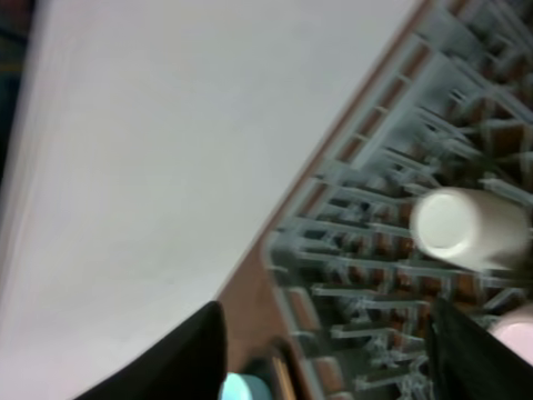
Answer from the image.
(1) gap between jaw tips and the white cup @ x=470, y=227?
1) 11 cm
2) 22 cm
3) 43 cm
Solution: 2) 22 cm
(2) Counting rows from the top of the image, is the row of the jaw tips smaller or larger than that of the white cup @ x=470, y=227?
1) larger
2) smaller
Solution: 1) larger
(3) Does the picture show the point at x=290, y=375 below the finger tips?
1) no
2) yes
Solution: 2) yes
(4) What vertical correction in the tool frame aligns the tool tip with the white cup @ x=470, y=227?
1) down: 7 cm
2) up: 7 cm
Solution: 1) down: 7 cm
